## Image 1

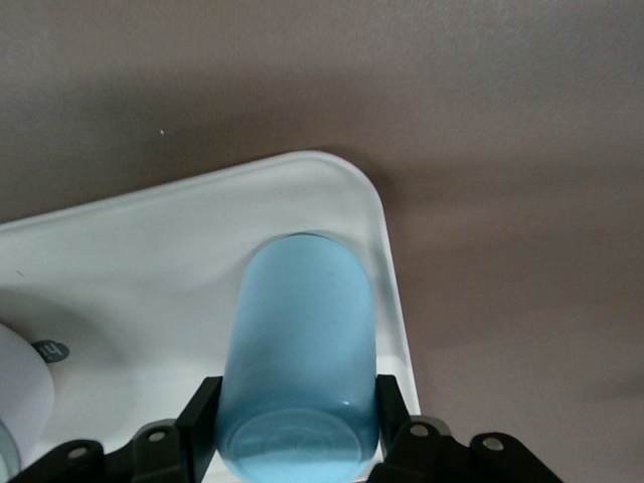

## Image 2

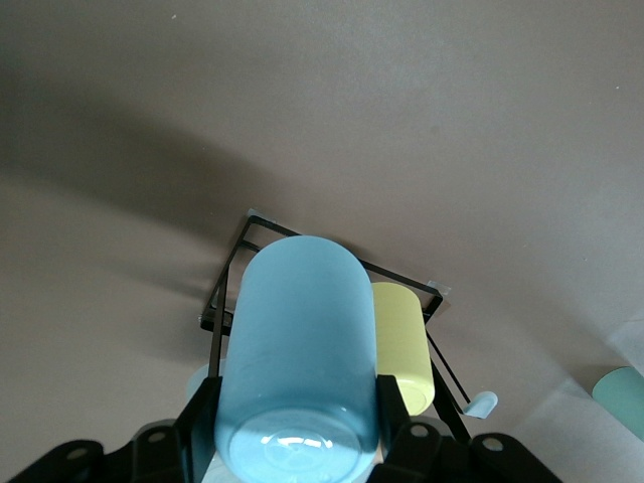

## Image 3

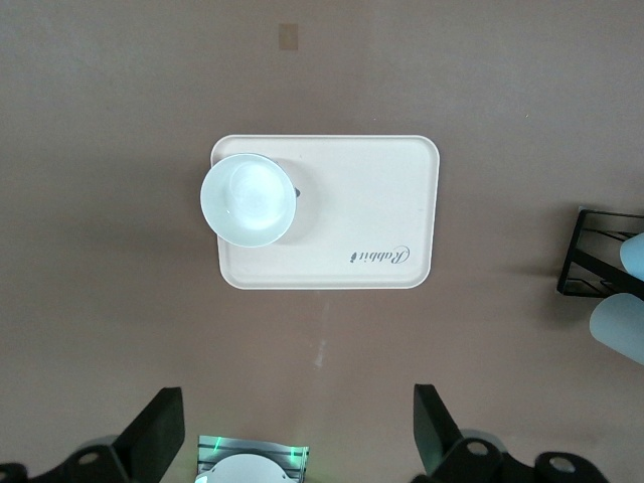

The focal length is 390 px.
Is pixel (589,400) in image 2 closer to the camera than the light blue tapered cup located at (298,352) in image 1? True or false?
False

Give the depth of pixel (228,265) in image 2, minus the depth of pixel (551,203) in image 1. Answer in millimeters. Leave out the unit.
181

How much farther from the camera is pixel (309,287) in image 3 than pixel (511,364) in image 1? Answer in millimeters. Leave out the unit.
355

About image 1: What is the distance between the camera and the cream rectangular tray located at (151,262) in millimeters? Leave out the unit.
196

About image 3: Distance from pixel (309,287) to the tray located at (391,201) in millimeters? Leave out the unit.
175

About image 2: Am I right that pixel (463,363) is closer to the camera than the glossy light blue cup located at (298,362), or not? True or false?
False

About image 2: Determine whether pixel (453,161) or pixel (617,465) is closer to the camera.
pixel (453,161)

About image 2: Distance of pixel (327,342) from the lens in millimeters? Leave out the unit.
141

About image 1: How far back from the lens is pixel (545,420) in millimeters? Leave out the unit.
253

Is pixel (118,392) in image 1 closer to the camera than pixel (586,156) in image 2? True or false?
True

